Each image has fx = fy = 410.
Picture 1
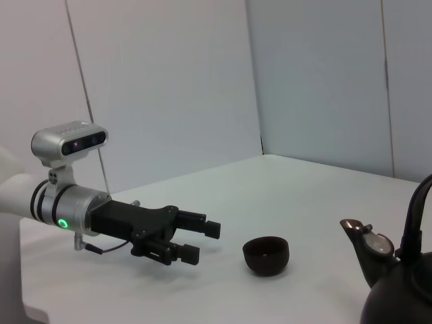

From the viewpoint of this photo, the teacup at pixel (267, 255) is 0.464 m away.
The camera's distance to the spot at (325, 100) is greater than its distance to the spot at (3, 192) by 0.317 m.
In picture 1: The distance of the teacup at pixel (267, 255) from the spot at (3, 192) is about 0.331 m.
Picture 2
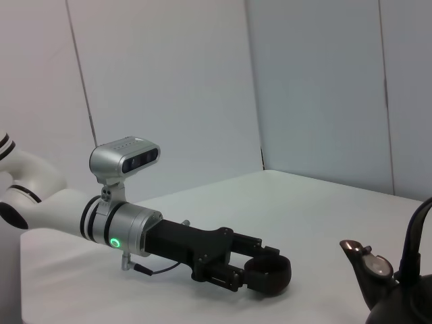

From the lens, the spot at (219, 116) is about 0.983 m away.
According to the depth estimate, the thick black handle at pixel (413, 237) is 0.251 m from the camera.
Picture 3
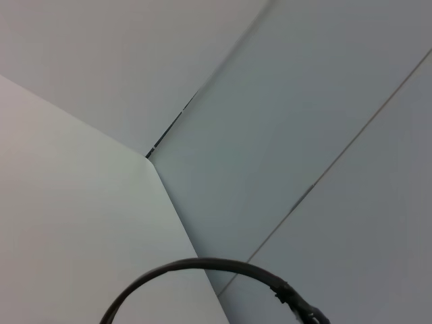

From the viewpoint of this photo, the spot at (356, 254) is 0.458 m away.
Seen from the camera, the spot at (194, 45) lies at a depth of 0.787 m.
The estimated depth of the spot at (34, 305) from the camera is 0.331 m.
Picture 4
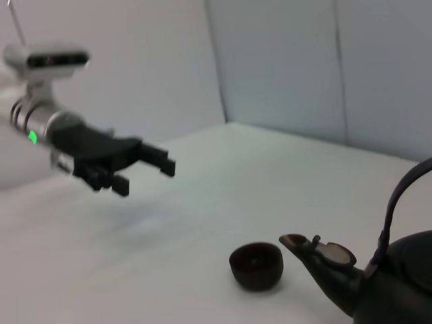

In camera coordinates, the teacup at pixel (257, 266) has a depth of 0.394 m.
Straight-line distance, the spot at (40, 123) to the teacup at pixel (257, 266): 0.309 m.
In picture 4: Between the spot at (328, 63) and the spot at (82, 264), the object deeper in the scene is the spot at (328, 63).
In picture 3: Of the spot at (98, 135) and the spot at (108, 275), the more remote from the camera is the spot at (98, 135).
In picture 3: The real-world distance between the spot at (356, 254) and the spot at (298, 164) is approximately 0.162 m.
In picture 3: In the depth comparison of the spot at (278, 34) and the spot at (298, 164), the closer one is the spot at (298, 164).
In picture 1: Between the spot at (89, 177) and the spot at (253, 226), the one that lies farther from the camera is the spot at (89, 177).
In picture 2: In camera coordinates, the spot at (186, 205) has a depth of 0.836 m.
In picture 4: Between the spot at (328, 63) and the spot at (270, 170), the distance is 0.213 m.
